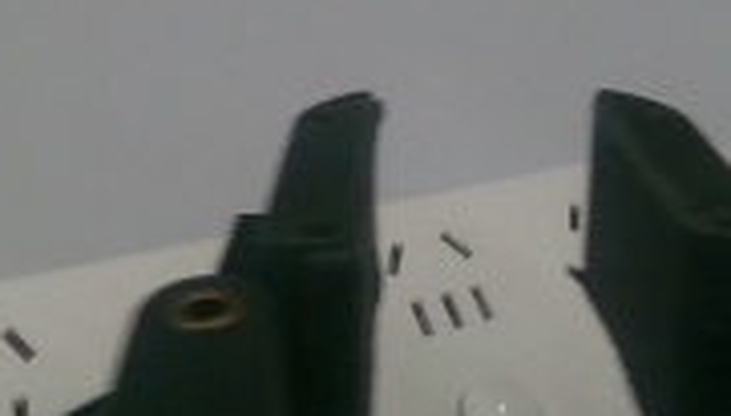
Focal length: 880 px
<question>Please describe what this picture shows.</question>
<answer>Two dark gripper fingers extend over a pale surface bearing scattered short marks, with a plain grey background behind them.</answer>
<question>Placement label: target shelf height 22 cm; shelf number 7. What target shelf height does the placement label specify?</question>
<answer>The placement label specifies a target shelf height of 22 cm.</answer>
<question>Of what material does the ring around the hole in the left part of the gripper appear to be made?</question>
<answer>The ring appears to be made of a brass-coloured metal.</answer>
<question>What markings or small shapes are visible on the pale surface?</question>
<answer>Short, dark dashes</answer>
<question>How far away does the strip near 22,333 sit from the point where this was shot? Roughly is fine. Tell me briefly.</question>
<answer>Looks like 16 cm.</answer>
